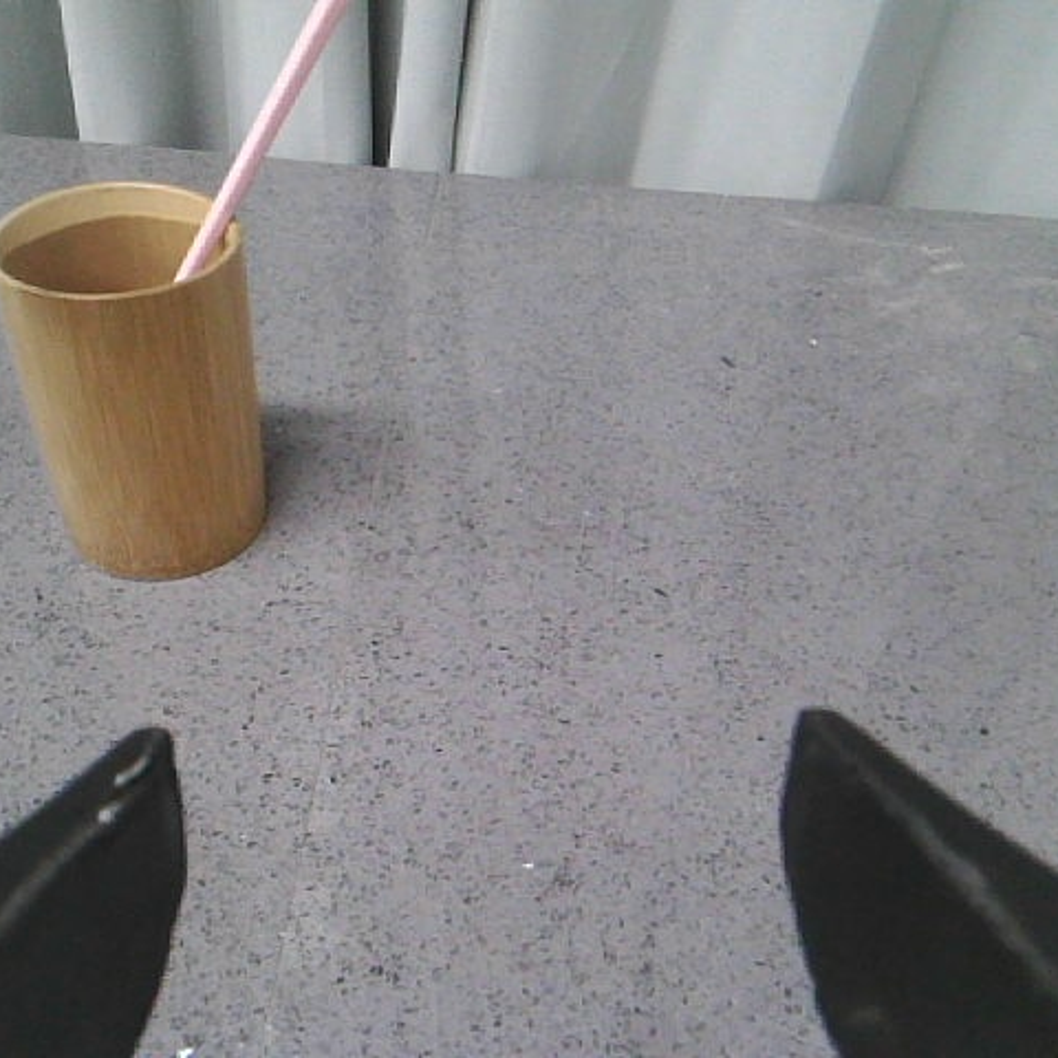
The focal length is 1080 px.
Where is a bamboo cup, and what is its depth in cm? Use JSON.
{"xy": [131, 358], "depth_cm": 34.8}
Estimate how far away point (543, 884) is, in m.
0.337
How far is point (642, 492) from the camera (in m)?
0.478
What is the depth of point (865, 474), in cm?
49.5
